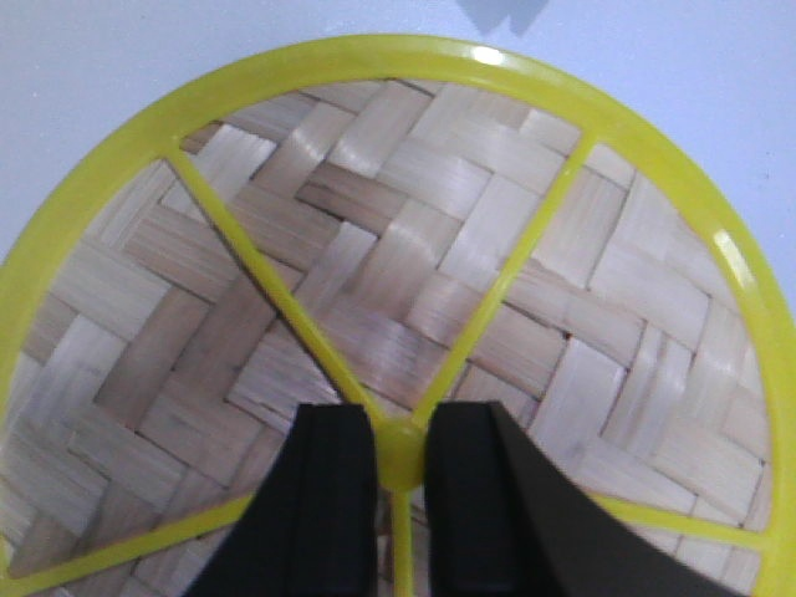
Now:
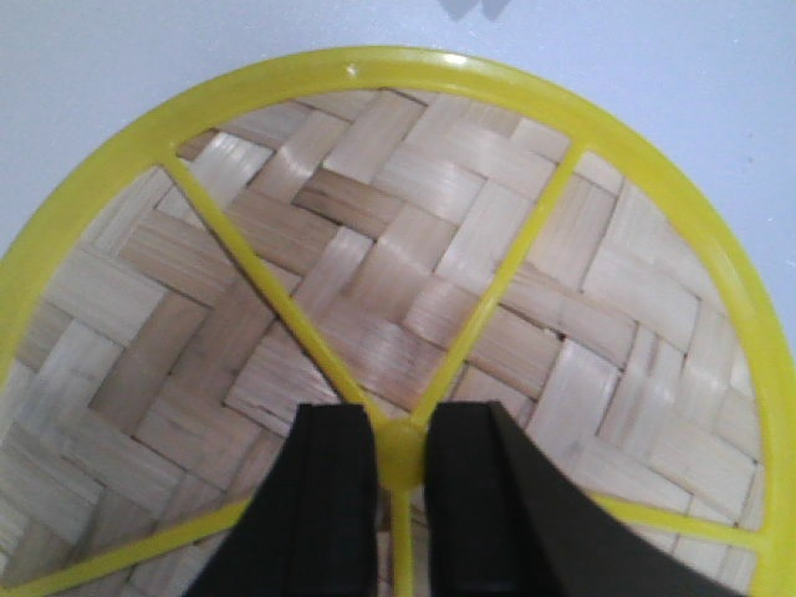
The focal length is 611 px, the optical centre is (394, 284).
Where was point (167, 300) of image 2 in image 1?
[170, 295]
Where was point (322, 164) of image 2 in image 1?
[326, 158]
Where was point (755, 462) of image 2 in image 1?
[763, 462]
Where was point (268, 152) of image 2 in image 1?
[272, 145]
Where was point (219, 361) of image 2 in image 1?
[219, 358]
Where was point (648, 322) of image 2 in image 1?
[656, 320]
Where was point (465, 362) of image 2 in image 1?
[468, 361]
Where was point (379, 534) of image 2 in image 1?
[379, 534]
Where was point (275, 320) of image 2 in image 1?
[277, 317]
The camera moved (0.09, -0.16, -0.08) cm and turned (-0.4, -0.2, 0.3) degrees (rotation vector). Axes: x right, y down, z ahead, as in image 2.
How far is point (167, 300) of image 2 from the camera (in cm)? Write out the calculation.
Same point in image 1: (170, 295)
Lens distortion: small
Corrected for the turn = (170, 295) rotated by (0.4, 0.2, -0.3) degrees = (172, 292)
Disparity in y = 292 − 300 = -8 px, too small to triangulate
Depth by eye ≈ 14.8 cm
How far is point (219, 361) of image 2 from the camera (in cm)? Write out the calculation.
Same point in image 1: (219, 358)
Lens distortion: small
Corrected for the turn = (219, 358) rotated by (0.4, 0.2, -0.3) degrees = (222, 355)
Disparity in y = 355 − 361 = -6 px, too small to triangulate
Depth by eye ≈ 14.3 cm
